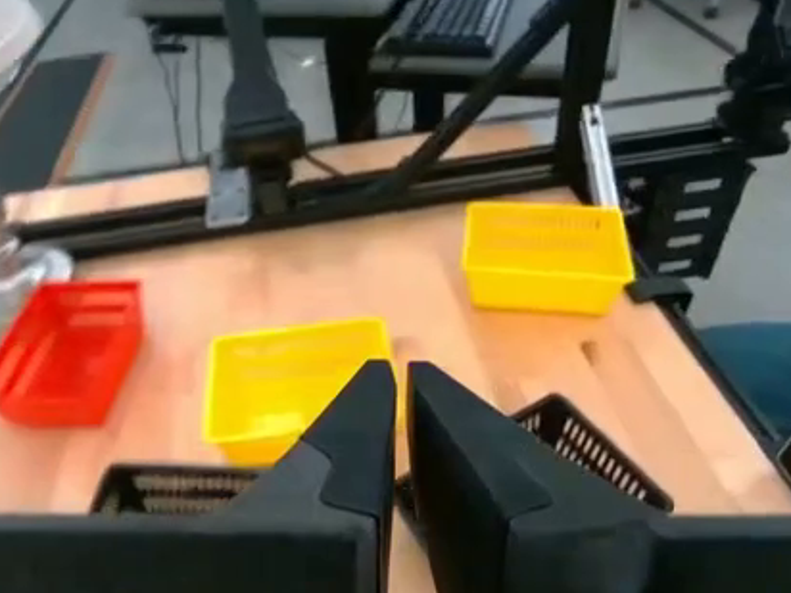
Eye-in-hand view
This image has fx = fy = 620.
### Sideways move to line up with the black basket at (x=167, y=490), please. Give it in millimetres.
140 millimetres to the left or so.

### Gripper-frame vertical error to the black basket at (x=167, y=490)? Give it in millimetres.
Move the gripper 244 millimetres down.

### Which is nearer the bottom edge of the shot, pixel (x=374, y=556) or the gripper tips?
Pixel (x=374, y=556) is closer to the bottom edge than the gripper tips.

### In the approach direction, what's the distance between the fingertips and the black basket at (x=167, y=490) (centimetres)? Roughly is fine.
Something like 29 centimetres.

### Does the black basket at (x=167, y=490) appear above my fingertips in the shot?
No.

